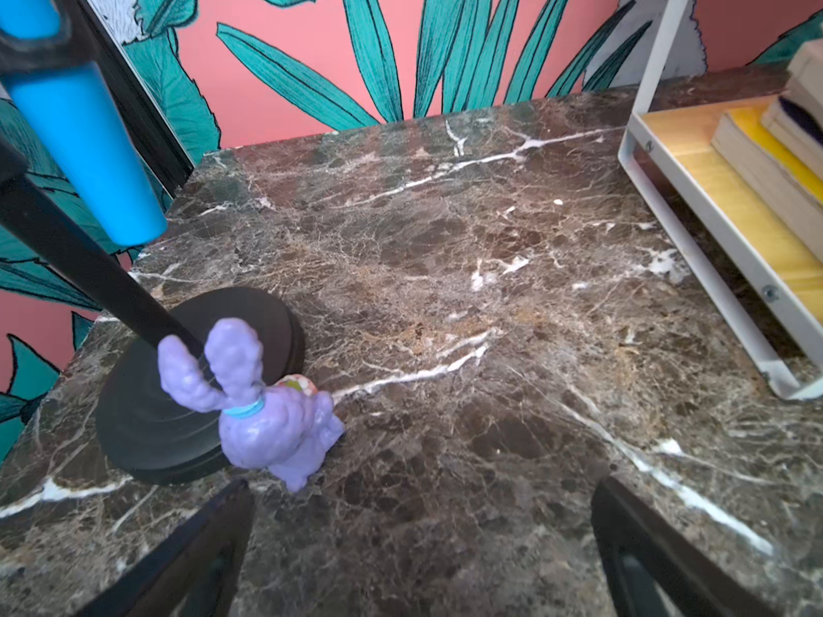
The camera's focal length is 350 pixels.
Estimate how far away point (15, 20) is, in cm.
9.8
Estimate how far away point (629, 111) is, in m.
0.336
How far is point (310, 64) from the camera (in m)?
0.356
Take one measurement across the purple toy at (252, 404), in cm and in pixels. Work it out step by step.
Physical span ≈ 8.5 cm
Edges: (171, 335), (321, 463)
Span in the image = √((321 − 171)² + (463 − 335)²) = 197 px
